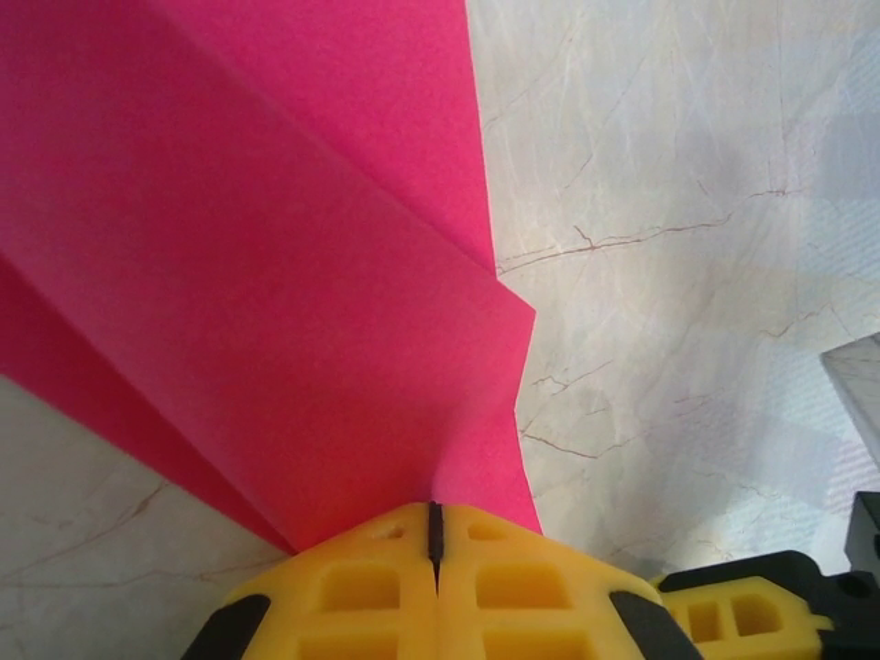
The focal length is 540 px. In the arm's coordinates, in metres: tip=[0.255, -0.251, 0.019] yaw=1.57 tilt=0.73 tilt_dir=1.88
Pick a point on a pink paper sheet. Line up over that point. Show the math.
Pink paper sheet: pixel (277, 305)
Going straight down, the gripper lands at: (431, 532)
Gap right in the image ≈ -0.026 m
Gap up in the image ≈ 0.044 m
Image right, in the arm's axes = (cos(yaw), sin(yaw)) = (cos(1.57), sin(1.57)) = (0.001, 1.000)
Image up, in the arm's axes = (-sin(yaw), cos(yaw)) = (-1.000, 0.001)
Move = gap right · image right + gap up · image up = -0.026 · (0.001, 1.000) + 0.044 · (-1.000, 0.001) = (-0.044, -0.026) m
Goal = tip + move = (0.255, -0.251) + (-0.044, -0.026) = (0.211, -0.277) m
Length of the move = √((-0.044)² + (-0.026)²) = 0.051 m
Lined up before the move (within 0.02 m)? 0.051 ≥ 0.02, so no
